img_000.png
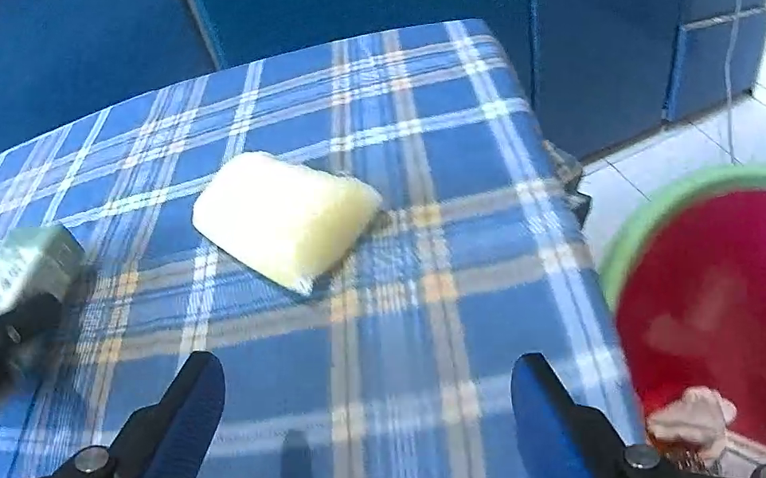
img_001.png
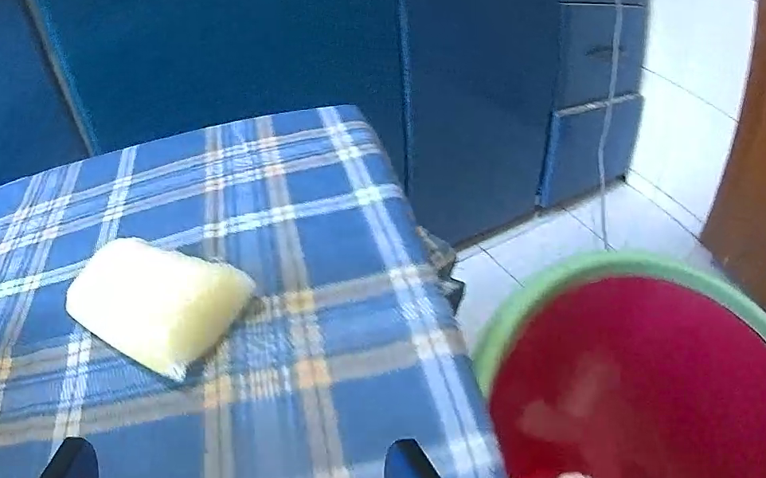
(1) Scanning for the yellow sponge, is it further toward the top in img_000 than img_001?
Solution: yes
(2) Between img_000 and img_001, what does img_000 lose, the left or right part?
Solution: right
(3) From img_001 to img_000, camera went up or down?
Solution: down
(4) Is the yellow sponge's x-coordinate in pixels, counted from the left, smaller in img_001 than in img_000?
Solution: yes
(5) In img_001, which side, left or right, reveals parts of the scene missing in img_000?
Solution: right
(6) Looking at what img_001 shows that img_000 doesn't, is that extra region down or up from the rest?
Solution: up
